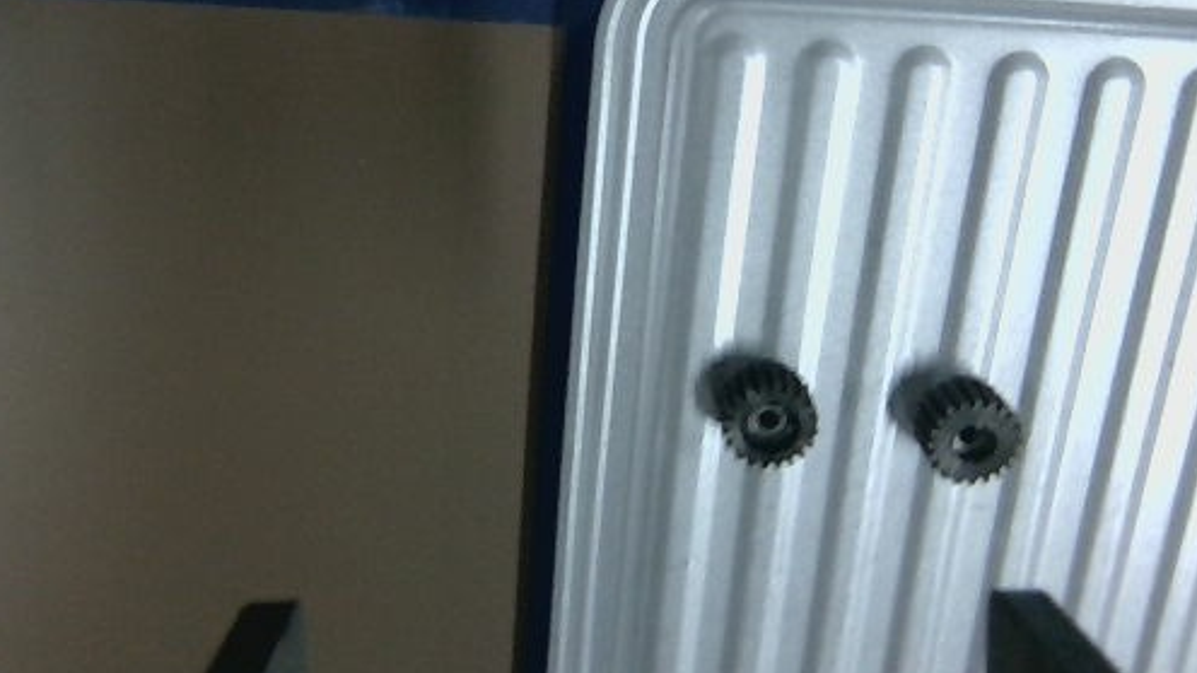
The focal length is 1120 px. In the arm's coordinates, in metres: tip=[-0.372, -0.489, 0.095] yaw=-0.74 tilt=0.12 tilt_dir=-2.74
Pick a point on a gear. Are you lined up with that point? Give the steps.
Gear: at (768, 416)
Going straight down, the gripper lands at: (628, 373)
Gap right in the image ≈ 0.031 m
Gap up in the image ≈ -0.007 m
Image right, in the arm's axes = (cos(yaw), sin(yaw)) = (cos(-0.74), sin(-0.74)) = (0.738, -0.674)
Image up, in the arm's axes = (-sin(yaw), cos(yaw)) = (0.674, 0.738)
Move = gap right × image right + gap up × image up = 0.031 × (0.738, -0.674) + (-0.007) × (0.674, 0.738) = (0.018, -0.026) m
New position = tip + move = (-0.372, -0.489) + (0.018, -0.026) = (-0.354, -0.515) m
Length of the move = √(0.018² + (-0.026)²) = 0.032 m
Lined up (within 0.02 m)? 0.032 ≥ 0.02, so no
